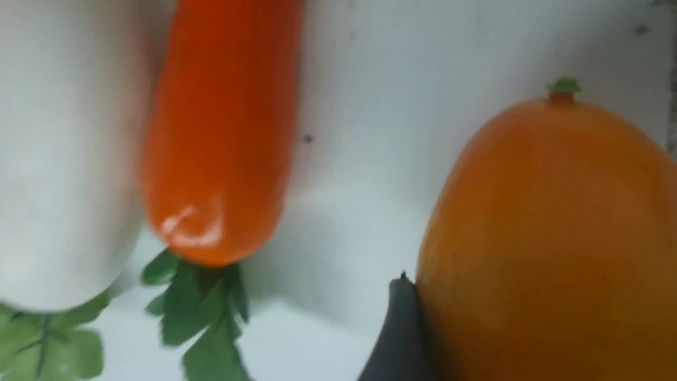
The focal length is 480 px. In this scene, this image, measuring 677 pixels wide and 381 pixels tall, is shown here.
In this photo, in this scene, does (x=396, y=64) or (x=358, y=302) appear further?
(x=358, y=302)

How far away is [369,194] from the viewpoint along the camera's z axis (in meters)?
0.165

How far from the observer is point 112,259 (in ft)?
0.559

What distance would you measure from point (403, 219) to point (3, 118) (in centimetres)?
12.4

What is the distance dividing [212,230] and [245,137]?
0.029m

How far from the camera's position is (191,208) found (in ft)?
0.447

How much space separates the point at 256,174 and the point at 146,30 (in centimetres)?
5.4

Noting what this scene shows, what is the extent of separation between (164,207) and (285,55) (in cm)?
5.5

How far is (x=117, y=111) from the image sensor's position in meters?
0.138

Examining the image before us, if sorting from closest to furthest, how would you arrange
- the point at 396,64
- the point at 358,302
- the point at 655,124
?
1. the point at 655,124
2. the point at 396,64
3. the point at 358,302

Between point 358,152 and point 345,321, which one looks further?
point 345,321

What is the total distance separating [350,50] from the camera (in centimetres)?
15.0

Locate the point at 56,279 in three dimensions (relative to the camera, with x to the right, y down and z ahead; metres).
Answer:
(-0.098, 0.027, 0.162)

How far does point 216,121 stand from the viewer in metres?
0.129

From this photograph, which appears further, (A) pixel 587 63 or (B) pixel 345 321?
(B) pixel 345 321

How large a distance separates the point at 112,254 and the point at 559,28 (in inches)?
6.22

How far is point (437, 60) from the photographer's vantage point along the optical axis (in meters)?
0.141

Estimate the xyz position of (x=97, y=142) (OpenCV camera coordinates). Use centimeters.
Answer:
(-7.3, -1.7, 14.0)

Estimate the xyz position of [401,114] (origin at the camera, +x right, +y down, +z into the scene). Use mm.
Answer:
(17, -27, 151)

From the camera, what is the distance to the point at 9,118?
5.38 inches

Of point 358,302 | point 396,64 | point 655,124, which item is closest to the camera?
point 655,124

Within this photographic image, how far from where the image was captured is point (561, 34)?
0.126 metres

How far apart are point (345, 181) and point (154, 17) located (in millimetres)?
83
